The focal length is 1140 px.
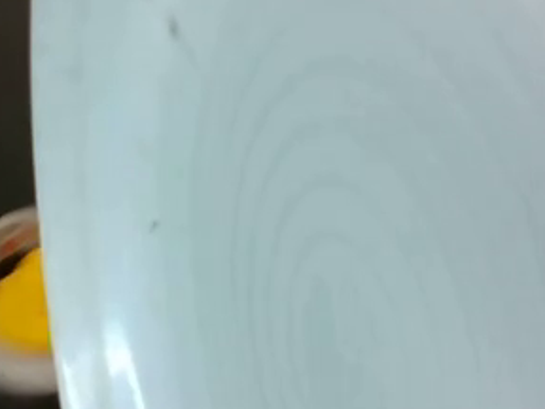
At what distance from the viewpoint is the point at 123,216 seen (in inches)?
9.50

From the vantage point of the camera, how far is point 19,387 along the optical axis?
1.634ft

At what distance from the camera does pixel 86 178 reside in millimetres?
241

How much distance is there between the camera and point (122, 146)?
0.766 ft

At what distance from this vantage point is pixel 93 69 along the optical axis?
0.23 meters

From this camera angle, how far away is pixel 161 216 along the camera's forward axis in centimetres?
23.5

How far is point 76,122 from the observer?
0.24 m

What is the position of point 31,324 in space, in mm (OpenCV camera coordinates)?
(-109, 54, 509)

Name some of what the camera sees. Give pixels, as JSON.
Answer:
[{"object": "plate", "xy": [362, 266]}]

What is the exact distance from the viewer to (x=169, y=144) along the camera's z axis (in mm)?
224

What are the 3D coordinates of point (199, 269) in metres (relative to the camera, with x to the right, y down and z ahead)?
(-0.014, 0.013, 0.229)
